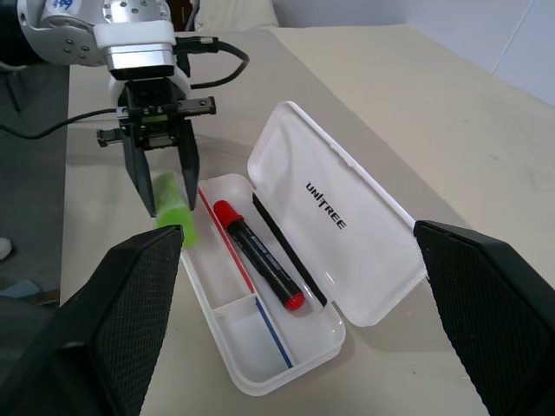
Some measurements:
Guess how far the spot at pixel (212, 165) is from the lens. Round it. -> 0.38 meters
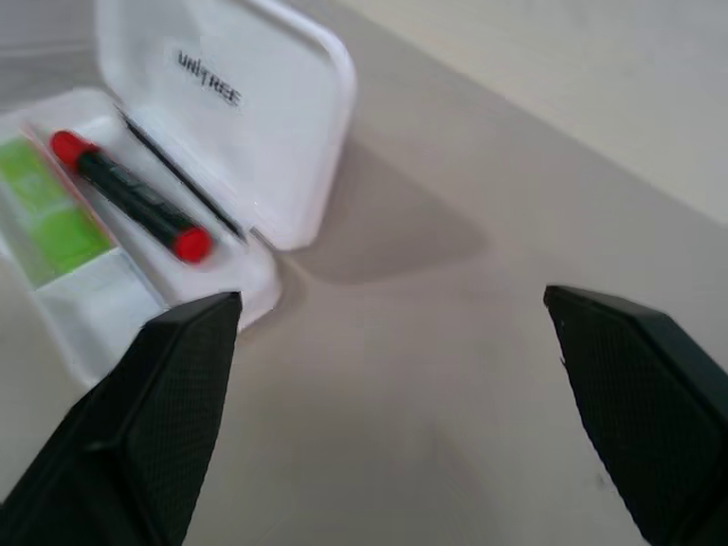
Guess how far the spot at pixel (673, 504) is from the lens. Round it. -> 0.06 meters
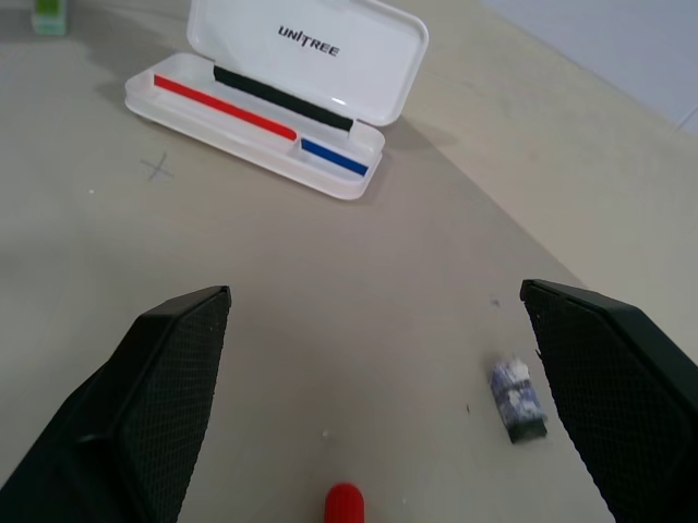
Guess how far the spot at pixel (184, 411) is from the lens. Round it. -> 0.07 meters
